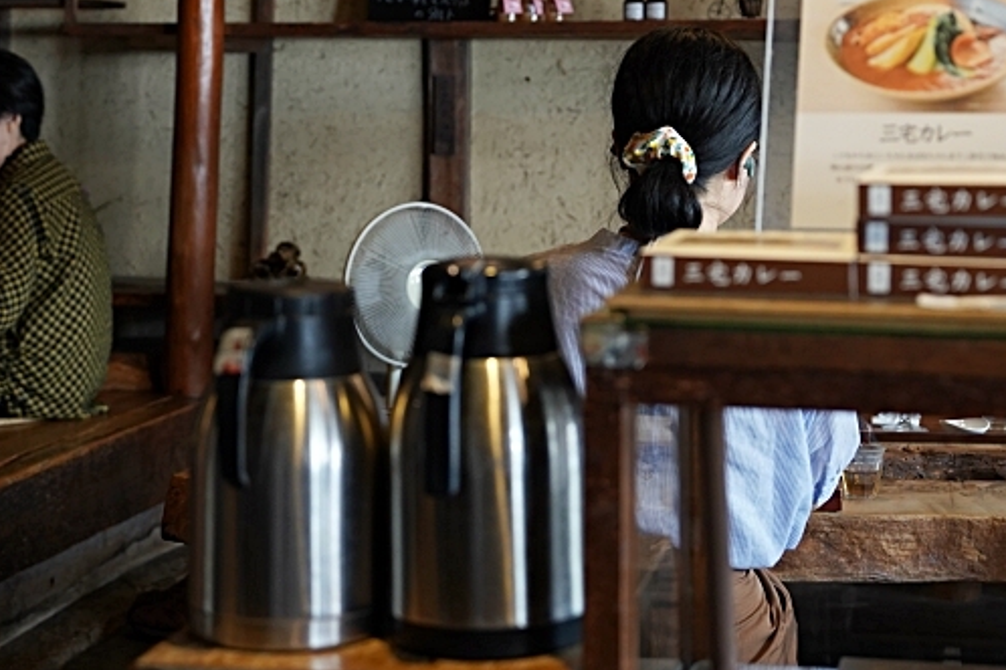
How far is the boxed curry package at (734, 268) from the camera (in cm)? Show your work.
Endpoints: (642, 260), (856, 265)
Physical size ≈ 16.2 cm
Apparent size = √((856 − 642)² + (265 − 260)²) = 214 px
Focal length ≈ 1840 px
Depth = focal length × physical size / apparent size = 1840 × 16.2 / 214 = 139.3 cm
